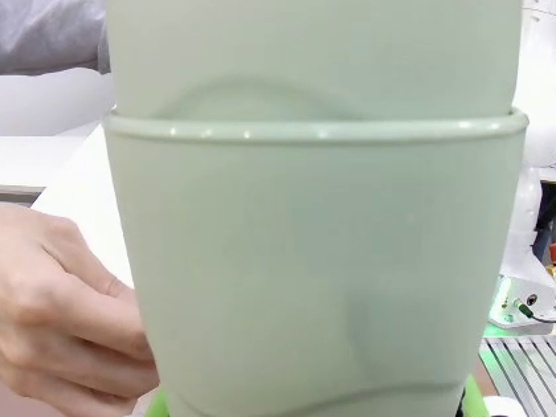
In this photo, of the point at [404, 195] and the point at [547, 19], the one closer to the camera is the point at [404, 195].
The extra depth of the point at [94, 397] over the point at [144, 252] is 12 centimeters.
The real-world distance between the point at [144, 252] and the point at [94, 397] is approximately 16 centimeters.
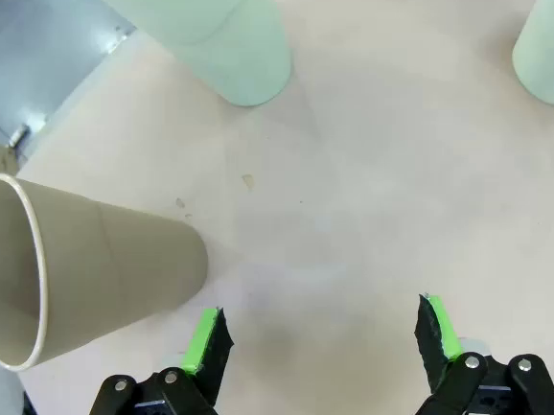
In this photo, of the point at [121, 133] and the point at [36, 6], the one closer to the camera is the point at [121, 133].
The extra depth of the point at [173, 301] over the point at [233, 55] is 4 centimeters.
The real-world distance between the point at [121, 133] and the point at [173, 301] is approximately 16 centimeters.
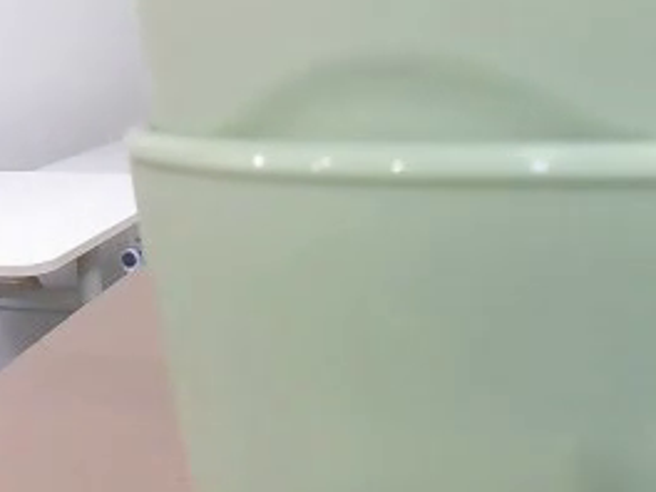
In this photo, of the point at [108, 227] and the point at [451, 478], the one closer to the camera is the point at [451, 478].
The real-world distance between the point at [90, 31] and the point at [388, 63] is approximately 294 centimeters.
